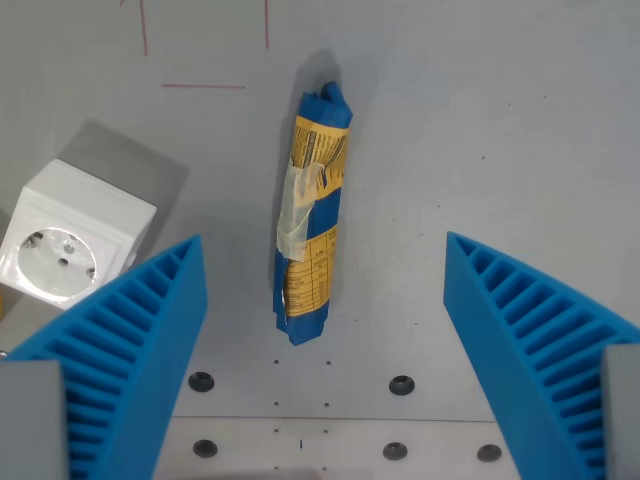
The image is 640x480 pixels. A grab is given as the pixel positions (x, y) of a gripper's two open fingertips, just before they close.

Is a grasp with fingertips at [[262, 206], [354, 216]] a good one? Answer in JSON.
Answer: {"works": true}

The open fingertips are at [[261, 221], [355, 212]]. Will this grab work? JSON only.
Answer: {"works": true}

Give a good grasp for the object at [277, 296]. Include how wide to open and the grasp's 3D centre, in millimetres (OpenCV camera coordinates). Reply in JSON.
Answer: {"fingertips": [[260, 210], [356, 218]], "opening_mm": 57, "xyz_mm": [-9, -19, 360]}

